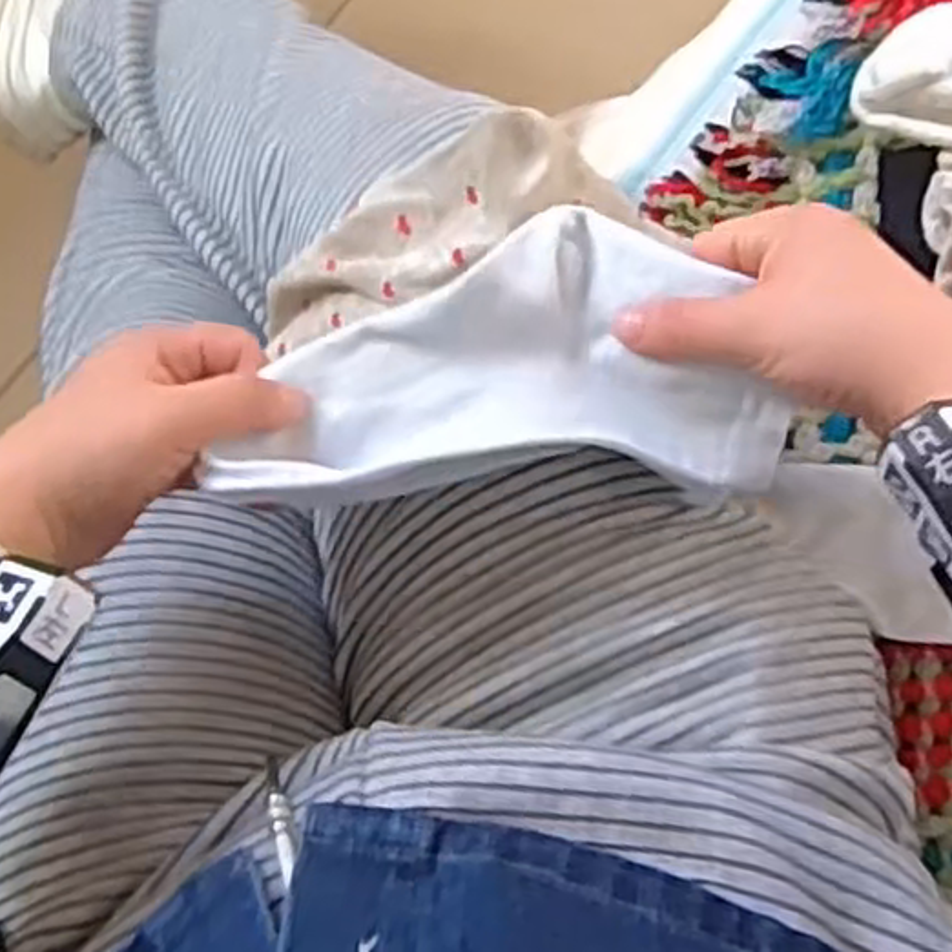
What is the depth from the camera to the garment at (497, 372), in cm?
44.1
